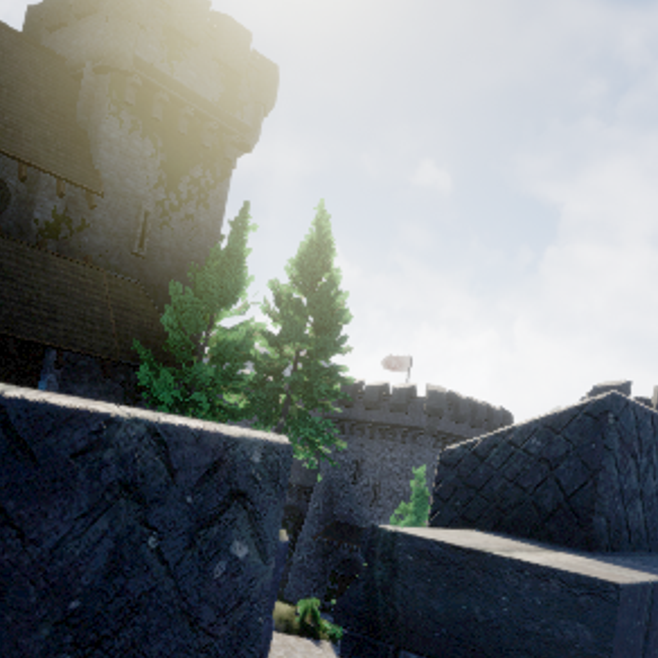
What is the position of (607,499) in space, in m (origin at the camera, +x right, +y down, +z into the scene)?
(1.69, 1.04, 4.13)

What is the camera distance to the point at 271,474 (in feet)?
6.91

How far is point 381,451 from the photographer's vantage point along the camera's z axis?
172 feet

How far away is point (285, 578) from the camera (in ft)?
208

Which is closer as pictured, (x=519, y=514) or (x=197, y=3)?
(x=519, y=514)

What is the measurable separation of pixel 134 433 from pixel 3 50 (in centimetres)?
3045

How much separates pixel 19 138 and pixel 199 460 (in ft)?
89.2

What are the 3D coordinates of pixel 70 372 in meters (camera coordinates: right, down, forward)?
(-8.21, 1.59, 24.26)

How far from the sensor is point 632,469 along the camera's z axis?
442 cm

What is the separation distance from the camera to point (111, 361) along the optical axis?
2474 cm

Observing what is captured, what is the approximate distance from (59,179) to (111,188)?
7.56 feet

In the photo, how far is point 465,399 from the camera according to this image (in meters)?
51.5

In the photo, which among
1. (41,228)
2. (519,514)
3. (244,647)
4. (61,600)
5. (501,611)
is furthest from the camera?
(41,228)

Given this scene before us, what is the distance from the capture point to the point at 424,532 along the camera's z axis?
3.53m

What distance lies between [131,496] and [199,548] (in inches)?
10.4

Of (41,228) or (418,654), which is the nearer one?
(418,654)

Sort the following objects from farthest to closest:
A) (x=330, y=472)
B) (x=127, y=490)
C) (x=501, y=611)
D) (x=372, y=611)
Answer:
1. (x=330, y=472)
2. (x=372, y=611)
3. (x=501, y=611)
4. (x=127, y=490)

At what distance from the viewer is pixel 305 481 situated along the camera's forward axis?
60477 mm

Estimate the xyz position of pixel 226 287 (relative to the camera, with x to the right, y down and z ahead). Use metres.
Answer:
(-3.17, -1.17, 23.89)

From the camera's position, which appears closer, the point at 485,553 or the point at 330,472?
the point at 485,553

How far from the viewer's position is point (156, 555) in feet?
5.98

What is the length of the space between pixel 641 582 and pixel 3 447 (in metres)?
2.52

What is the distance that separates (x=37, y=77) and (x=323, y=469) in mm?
34935
